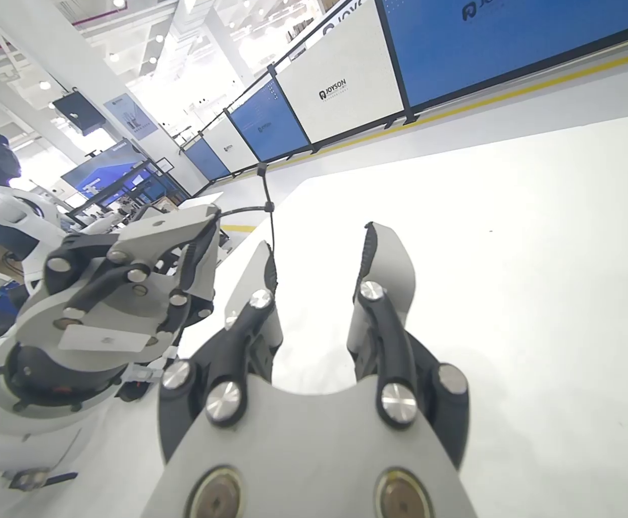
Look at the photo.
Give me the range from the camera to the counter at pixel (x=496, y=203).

approximately 0.283 m

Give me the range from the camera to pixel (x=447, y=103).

approximately 1.866 m

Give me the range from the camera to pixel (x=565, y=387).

approximately 0.156 m

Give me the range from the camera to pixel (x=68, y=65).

approximately 2.756 m

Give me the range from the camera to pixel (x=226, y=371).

approximately 0.068 m

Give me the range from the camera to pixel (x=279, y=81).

approximately 2.417 m

